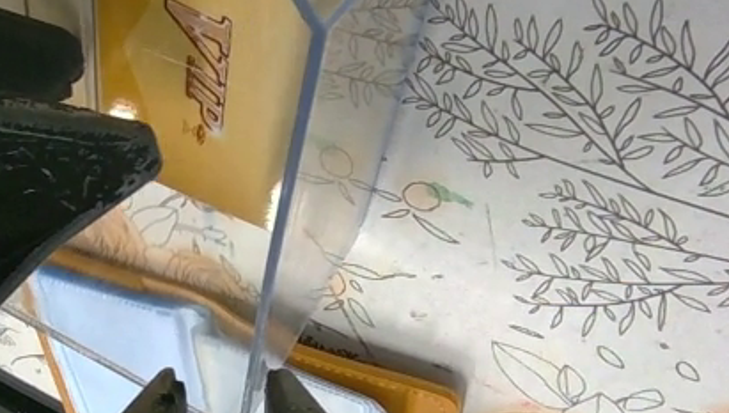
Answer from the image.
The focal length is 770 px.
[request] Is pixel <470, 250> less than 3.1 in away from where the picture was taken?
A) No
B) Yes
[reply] A
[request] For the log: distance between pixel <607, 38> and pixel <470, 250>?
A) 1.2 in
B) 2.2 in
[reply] B
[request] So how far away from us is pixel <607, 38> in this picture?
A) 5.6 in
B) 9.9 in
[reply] A
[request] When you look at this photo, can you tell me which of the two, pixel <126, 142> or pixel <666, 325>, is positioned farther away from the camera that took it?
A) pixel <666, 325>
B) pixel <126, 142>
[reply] A
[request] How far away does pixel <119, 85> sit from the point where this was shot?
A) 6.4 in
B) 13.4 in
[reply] A
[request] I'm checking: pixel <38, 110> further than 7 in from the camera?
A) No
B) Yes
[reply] A
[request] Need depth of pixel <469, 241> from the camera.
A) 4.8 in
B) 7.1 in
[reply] B
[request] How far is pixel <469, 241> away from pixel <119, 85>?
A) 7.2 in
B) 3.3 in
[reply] B
